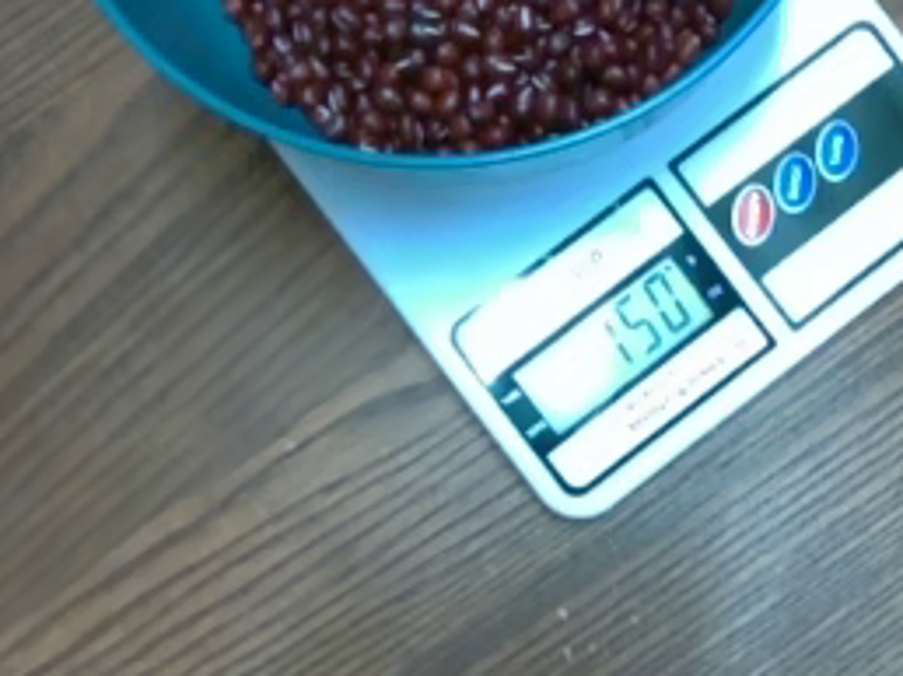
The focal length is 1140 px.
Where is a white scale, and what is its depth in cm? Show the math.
Pixel: (624, 274)
Edges: (423, 345), (877, 5)
Apparent size = sqrt((877 - 423)**2 + (345 - 5)**2) = 567 px
Actual size ~ 15.2 cm
Distance = focal length * actual size / apparent size = 1140 * 15.2 / 567 = 30.6 cm
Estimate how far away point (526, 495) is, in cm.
31.3
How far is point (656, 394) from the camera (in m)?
0.299
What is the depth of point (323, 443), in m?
0.315
